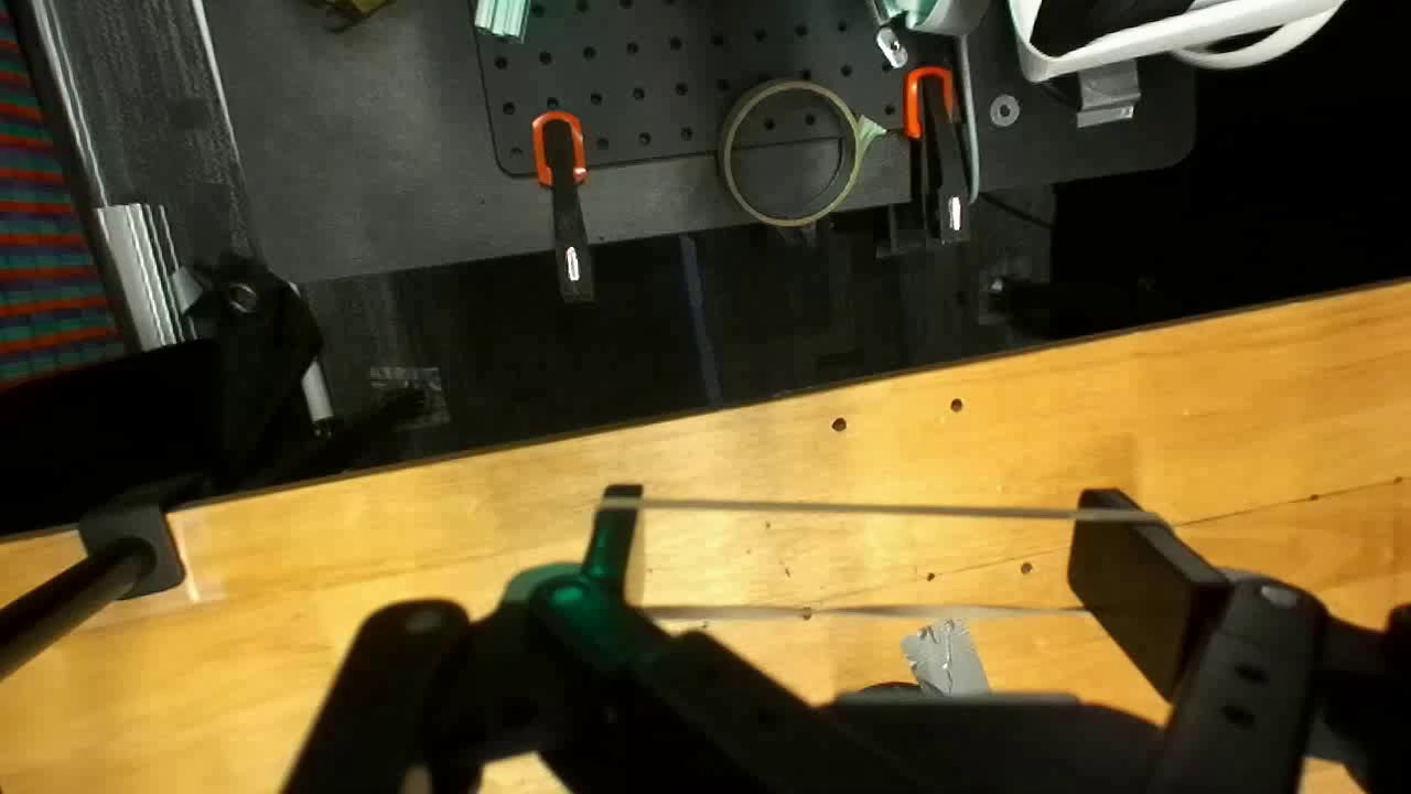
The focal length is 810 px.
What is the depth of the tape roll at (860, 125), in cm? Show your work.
Actual size ~ 8.7 cm
Edge pixels: (747, 212), (832, 92)
Apparent size = sqrt((832 - 747)**2 + (212 - 92)**2) = 147 px
Distance = focal length * actual size / apparent size = 810 * 8.7 / 147 = 47.9 cm
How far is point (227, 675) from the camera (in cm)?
52.0
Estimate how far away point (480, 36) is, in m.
0.467
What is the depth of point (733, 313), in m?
1.505
